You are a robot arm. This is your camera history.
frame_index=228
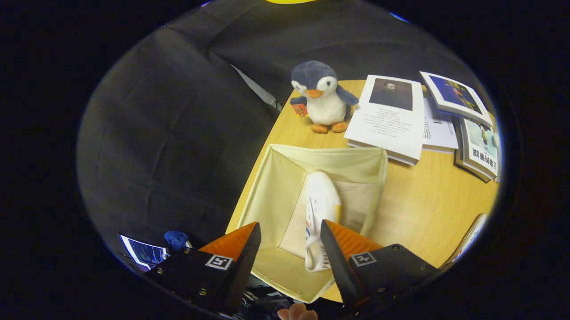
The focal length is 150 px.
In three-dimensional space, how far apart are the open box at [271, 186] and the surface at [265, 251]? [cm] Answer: ~19.2 cm.
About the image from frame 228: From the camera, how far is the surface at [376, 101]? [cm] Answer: ~28.7 cm.
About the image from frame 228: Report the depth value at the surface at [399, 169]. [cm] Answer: ~26.8 cm.
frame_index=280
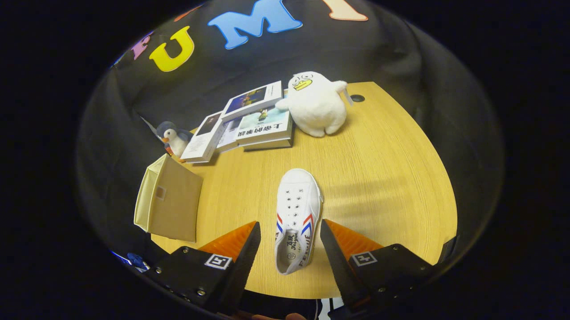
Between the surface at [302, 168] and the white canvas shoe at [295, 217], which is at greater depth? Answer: The surface at [302, 168].
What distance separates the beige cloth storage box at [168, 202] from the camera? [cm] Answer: ~29.4 cm.
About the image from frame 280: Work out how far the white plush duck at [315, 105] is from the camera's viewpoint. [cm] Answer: ~30.0 cm.
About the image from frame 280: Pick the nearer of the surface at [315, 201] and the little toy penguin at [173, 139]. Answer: The surface at [315, 201].
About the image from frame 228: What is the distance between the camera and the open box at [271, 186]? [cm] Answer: ~28.6 cm.
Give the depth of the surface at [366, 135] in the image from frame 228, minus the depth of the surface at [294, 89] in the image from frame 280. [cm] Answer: -4.6 cm.
